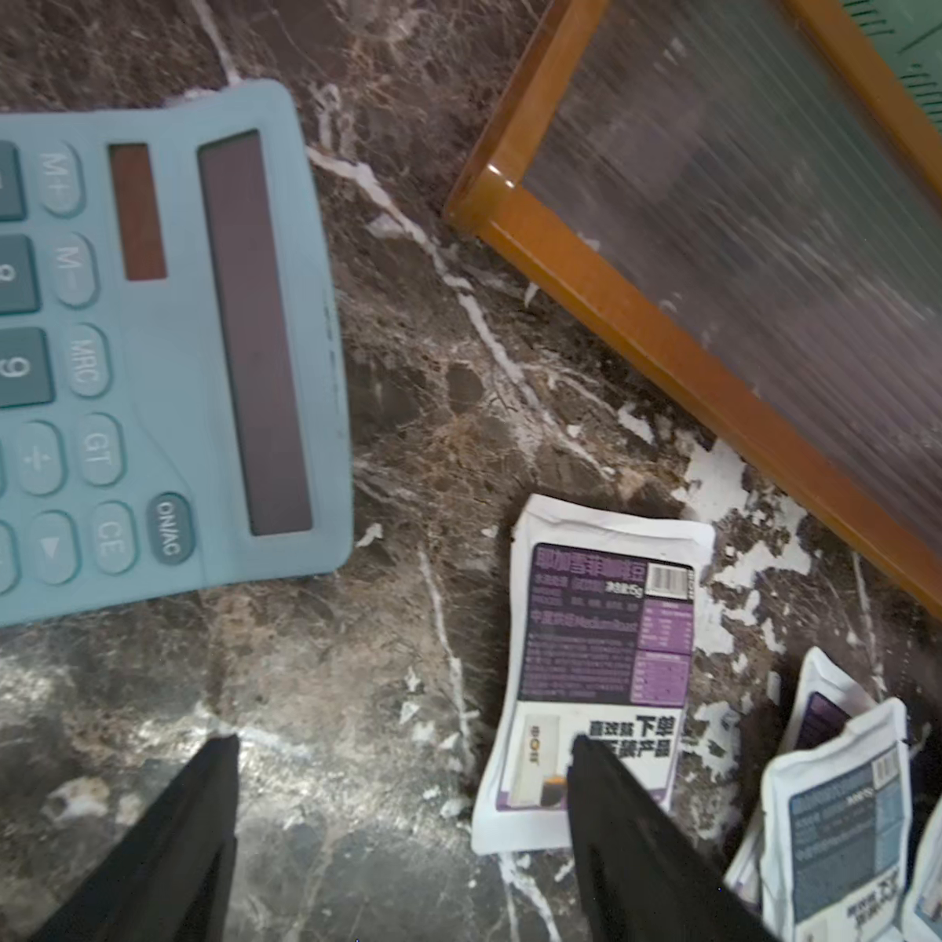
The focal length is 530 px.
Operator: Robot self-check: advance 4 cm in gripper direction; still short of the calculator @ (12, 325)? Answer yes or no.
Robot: Yes.
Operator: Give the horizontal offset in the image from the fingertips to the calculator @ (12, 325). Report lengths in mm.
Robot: Left 97 mm.
